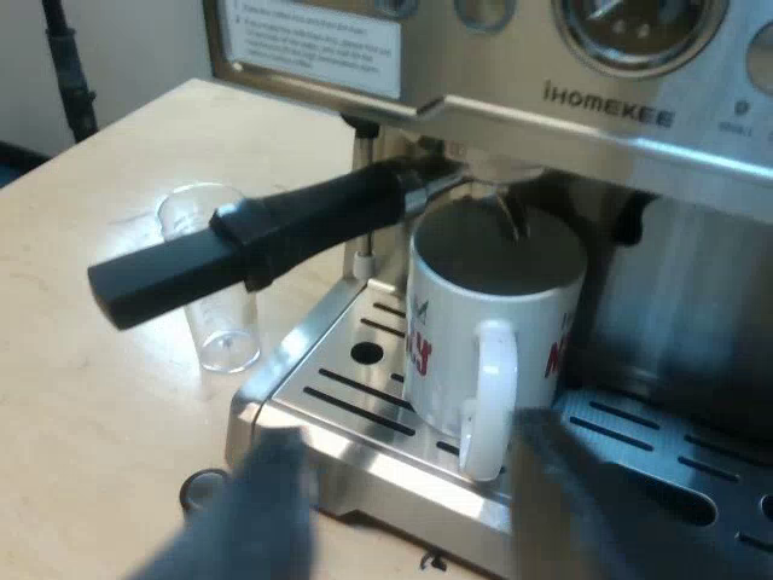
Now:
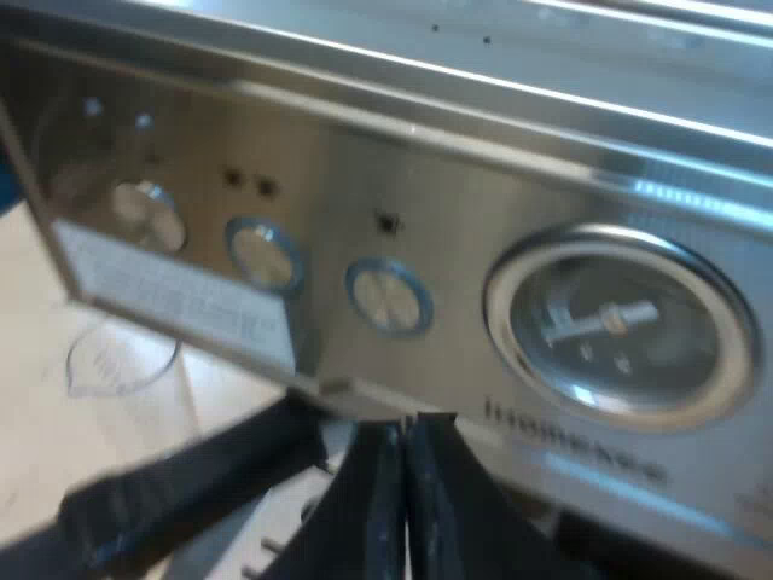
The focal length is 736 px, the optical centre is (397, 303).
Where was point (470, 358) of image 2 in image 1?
[538, 43]
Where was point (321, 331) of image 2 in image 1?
[426, 48]
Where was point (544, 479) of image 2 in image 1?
[583, 153]
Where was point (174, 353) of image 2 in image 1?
hidden
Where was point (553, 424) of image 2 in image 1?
[594, 93]
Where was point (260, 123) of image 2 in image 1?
out of view
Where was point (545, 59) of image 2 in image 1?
out of view
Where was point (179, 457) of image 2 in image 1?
[298, 188]
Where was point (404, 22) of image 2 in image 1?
out of view
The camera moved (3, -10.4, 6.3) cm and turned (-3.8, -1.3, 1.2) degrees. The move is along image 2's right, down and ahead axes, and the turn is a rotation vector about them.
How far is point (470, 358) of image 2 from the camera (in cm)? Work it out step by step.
Same point in image 1: (538, 43)
Lens distortion: small
Corrected for the turn = (538, 43) rotated by (3.8, 1.3, -1.2) degrees = (553, -18)
Disparity in y = -18 - 358 = -376 px
Pixels from centre = -18 - 303 = -321 px
Depth = (focal length · move down - pixels from centre · move ahead) / disparity = (736 · (-10.4) - (-321) · 6.3) / (-376) = (-7654.4 - (-2022.3)) / (-376) = -5632.1 / (-376) = 15.0 cm
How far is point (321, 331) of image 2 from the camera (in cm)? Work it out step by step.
Same point in image 1: (426, 48)
Lens distortion: small
Corrected for the turn = (426, 48) rotated by (3.8, 1.3, -1.2) degrees = (438, -9)
Disparity in y = -9 - 331 = -340 px
Pixels from centre = -9 - 303 = -312 px
Depth = (focal length · move down - pixels from centre · move ahead) / disparity = (736 · (-10.4) - (-312) · 6.3) / (-340) = (-7654.4 - (-1965.6)) / (-340) = -5688.8 / (-340) = 16.7 cm
